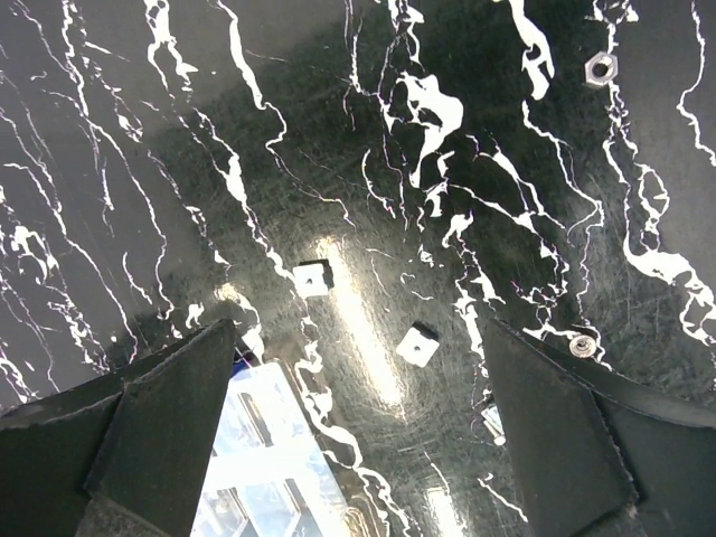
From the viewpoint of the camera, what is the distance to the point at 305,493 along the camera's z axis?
280mm

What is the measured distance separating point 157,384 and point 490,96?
0.200 metres

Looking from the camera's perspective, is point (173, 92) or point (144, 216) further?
point (144, 216)

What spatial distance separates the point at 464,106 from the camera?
22.3cm

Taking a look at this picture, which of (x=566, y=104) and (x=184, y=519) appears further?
(x=566, y=104)

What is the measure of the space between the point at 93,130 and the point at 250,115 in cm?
11.5

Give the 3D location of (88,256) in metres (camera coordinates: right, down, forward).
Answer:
(-0.200, -0.012, 0.317)

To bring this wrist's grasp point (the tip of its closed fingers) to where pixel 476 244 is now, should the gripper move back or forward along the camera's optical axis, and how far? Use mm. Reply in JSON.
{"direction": "forward", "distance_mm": 93}

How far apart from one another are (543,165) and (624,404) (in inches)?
6.74

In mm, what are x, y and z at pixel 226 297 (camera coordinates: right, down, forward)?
(-92, 16, 296)

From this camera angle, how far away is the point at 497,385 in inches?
5.34

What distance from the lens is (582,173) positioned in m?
0.218

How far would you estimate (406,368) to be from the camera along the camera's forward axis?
276 mm

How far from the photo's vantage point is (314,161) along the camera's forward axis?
252 millimetres

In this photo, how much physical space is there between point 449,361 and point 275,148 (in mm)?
164

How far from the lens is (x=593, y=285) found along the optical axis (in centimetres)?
23.2

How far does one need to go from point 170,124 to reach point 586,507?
28.1cm

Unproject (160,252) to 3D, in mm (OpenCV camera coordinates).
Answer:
(-138, -14, 299)

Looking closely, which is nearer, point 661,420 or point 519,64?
point 661,420

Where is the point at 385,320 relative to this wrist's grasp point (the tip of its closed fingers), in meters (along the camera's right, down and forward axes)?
(0.016, 0.010, 0.121)

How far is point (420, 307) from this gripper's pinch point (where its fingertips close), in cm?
11.8

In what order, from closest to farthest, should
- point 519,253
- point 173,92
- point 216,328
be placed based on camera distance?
point 216,328 < point 519,253 < point 173,92

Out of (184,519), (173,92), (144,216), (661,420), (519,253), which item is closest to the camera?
(661,420)

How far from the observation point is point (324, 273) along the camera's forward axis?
0.874 feet

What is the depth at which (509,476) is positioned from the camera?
280 mm

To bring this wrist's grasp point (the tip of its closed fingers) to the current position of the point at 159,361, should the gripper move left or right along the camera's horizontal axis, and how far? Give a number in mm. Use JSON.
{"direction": "left", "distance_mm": 46}

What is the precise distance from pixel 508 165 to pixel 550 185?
0.078 feet
